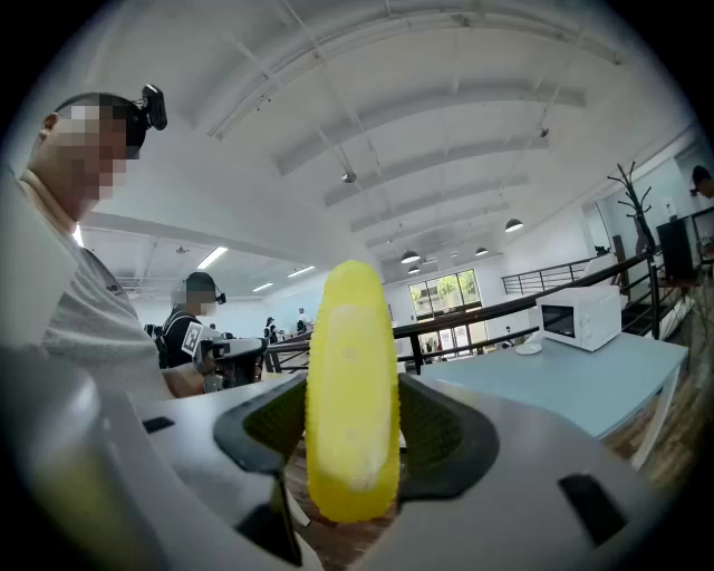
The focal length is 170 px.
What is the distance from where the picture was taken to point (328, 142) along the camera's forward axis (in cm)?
149.1

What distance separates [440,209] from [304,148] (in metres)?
4.18

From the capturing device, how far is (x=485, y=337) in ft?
20.96

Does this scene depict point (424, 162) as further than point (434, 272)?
No

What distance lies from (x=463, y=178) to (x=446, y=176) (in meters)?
0.57

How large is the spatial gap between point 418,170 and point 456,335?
269.48 inches

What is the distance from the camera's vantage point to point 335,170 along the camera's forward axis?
264.9cm

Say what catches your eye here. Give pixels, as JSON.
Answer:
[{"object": "plate", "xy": [530, 349]}, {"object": "corn cob", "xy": [354, 392]}]

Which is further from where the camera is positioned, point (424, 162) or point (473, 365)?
point (424, 162)

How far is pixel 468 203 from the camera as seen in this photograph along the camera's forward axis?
434.2 centimetres

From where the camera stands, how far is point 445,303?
6803 mm

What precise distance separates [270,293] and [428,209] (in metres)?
6.47

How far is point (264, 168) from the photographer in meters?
2.03

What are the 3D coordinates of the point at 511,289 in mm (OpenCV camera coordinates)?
(6728, -17, 5852)

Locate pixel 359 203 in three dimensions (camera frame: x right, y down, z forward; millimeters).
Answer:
(63, -2112, 3861)

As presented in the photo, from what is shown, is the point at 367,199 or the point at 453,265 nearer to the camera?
the point at 367,199

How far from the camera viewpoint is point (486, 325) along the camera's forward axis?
630.0 centimetres

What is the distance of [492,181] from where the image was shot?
346.3 centimetres
